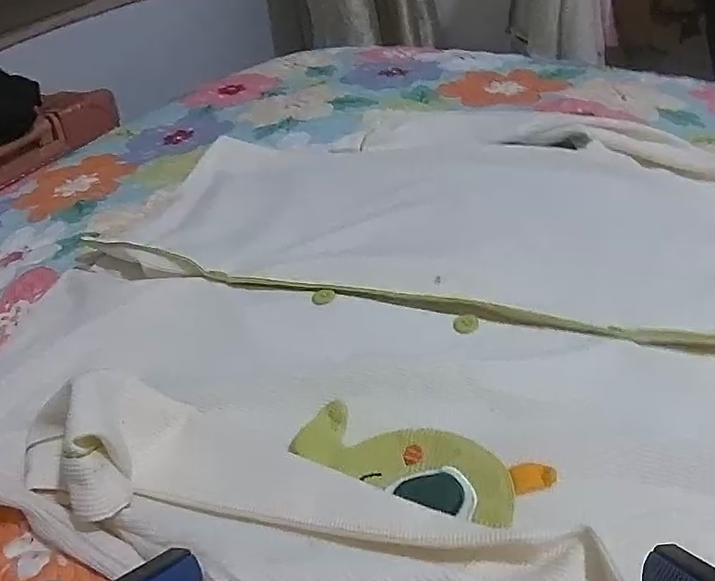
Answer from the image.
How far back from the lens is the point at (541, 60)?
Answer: Somewhere near 1.052 m.
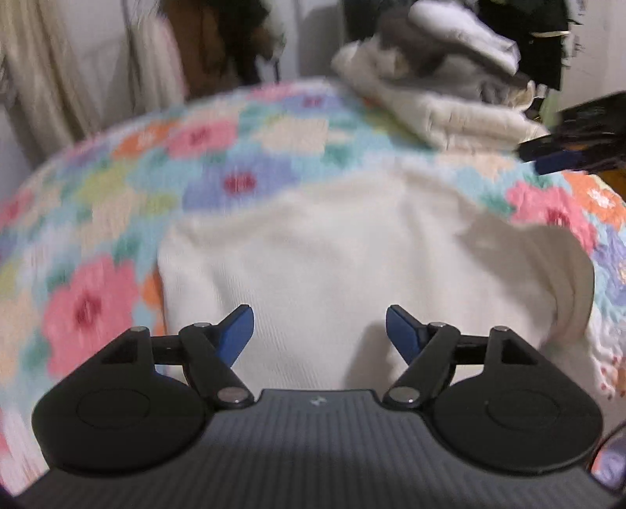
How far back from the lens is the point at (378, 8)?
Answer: Somewhere near 0.807 m.
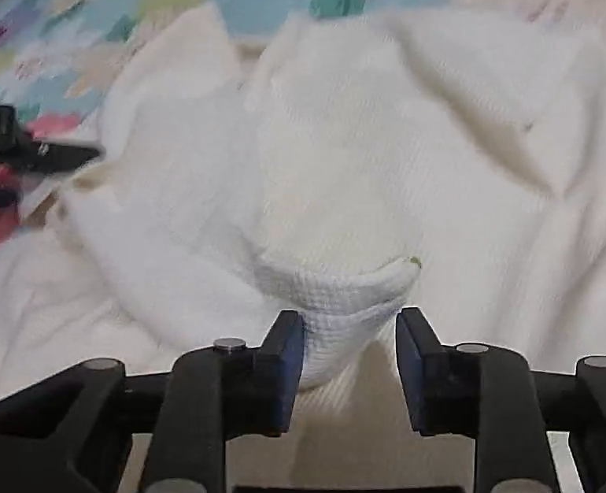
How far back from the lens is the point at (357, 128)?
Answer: Somewhere near 0.279 m.
